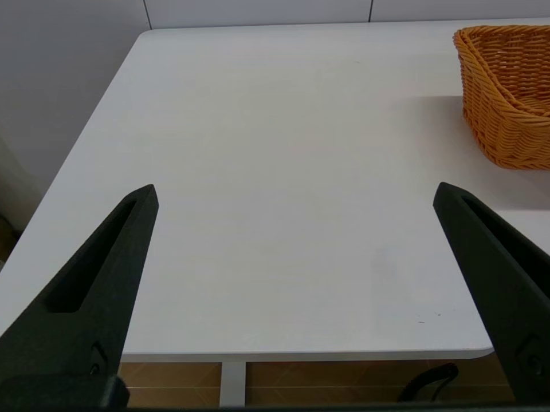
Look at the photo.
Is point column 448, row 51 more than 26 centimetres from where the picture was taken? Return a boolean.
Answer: True
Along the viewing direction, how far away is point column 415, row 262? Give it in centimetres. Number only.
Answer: 32.8
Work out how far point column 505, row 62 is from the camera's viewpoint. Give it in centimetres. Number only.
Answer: 46.1
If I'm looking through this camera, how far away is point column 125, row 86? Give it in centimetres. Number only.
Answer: 54.2
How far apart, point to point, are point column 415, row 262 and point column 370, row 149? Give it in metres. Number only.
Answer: 0.161
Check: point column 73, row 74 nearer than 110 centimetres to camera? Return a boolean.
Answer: True
